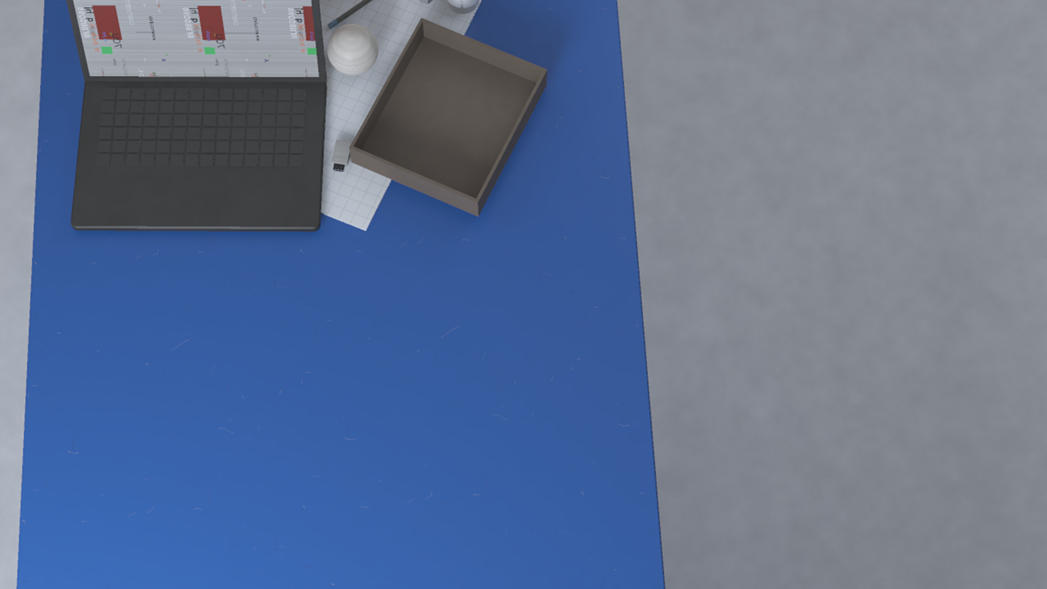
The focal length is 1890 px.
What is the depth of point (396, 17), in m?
2.514
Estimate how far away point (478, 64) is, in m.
2.485
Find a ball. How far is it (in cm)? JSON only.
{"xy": [352, 49], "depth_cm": 242.5}
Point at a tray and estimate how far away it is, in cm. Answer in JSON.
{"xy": [448, 116], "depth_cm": 245.6}
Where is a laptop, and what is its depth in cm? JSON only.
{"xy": [199, 115], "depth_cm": 244.4}
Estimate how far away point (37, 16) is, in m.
3.525
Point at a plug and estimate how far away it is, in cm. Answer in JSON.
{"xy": [341, 155], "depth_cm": 242.9}
